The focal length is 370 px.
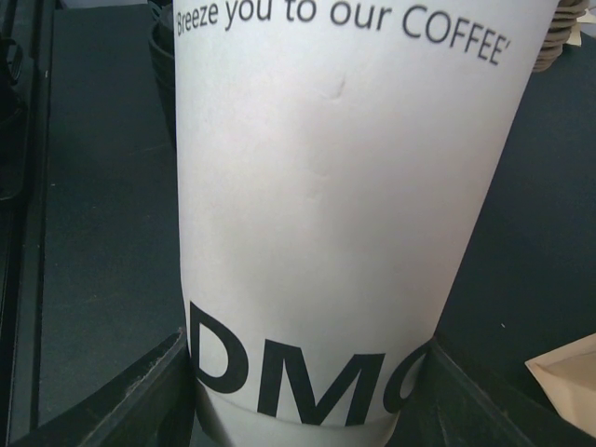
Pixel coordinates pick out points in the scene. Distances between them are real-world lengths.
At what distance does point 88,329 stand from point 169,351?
0.17 m

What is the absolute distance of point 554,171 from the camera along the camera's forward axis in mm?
329

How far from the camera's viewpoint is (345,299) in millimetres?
64

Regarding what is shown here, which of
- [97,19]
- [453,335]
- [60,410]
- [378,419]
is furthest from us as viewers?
[97,19]

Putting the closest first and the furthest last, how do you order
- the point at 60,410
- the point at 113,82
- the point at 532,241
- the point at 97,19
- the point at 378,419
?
the point at 378,419, the point at 60,410, the point at 532,241, the point at 113,82, the point at 97,19

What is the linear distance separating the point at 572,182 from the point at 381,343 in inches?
13.64

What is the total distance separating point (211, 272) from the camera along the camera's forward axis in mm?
70

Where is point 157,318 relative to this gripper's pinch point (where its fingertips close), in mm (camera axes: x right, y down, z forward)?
(-84, 23, 121)

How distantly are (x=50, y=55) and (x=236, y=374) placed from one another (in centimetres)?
45.9

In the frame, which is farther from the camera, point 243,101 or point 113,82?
point 113,82

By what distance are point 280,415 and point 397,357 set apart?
26mm

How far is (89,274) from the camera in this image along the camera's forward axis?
9.13 inches

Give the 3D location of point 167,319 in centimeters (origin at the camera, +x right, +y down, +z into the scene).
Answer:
(-7.6, 5.7, 21.7)

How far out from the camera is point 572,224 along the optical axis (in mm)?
289

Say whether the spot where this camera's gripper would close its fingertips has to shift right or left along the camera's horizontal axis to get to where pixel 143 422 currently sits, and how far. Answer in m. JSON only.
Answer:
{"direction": "left", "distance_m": 0.025}

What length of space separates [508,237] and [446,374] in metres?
0.25

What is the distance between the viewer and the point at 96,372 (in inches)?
7.69

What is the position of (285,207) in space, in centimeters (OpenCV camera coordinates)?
(-0.1, -0.3, 6.0)

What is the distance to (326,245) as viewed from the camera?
0.199 feet

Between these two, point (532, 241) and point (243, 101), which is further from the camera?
point (532, 241)

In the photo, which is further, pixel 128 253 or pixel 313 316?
pixel 128 253

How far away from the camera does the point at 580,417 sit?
184 mm

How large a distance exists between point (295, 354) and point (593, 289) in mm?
280

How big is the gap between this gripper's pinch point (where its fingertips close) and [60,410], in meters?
0.16

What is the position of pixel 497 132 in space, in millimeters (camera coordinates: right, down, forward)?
(35, -16, 63)

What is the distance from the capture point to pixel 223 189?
0.06 metres

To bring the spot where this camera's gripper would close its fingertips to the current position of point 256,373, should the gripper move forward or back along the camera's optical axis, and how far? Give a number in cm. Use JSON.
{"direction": "back", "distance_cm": 2.4}
